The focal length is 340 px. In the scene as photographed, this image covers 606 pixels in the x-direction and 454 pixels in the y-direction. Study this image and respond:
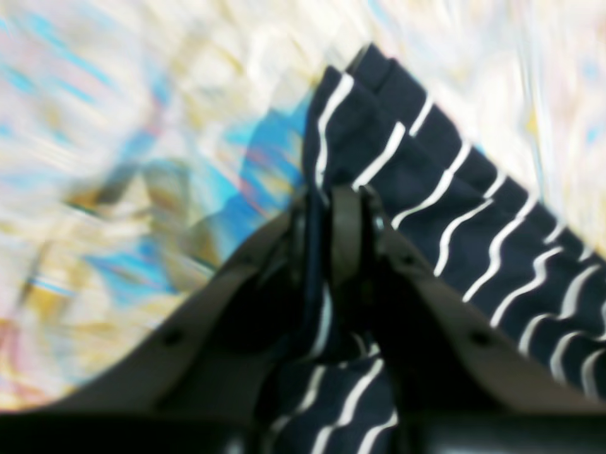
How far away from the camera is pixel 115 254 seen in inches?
6.30

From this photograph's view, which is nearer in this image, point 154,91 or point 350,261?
point 350,261

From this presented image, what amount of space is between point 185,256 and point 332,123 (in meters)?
0.090

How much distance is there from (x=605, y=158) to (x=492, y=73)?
0.087 meters

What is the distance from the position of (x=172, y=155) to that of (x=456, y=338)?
0.452 feet

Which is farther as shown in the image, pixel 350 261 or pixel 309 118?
pixel 309 118

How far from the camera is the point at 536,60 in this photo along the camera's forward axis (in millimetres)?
167

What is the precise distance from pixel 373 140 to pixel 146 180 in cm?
10.1

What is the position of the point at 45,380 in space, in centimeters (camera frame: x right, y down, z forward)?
(-11.6, 7.0, 16.4)

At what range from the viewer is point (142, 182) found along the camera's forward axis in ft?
0.514

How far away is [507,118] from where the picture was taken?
0.170 metres

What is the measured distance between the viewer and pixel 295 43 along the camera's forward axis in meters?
0.153

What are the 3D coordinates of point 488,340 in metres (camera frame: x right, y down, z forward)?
(0.034, 0.021, 0.060)

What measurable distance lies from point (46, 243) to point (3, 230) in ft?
0.056

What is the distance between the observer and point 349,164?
5.86 inches

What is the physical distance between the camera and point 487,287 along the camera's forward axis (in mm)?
171

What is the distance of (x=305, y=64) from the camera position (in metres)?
0.155

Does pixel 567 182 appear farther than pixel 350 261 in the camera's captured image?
Yes

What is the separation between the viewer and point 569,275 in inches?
7.04

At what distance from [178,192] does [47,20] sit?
0.083 m

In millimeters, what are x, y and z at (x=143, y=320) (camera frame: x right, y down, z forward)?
(-73, 43, 164)
